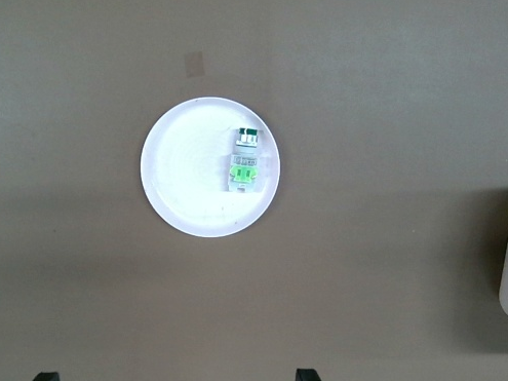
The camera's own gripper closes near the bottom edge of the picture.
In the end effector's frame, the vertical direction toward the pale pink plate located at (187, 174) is up.
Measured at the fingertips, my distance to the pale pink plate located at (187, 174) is 15.9 inches.
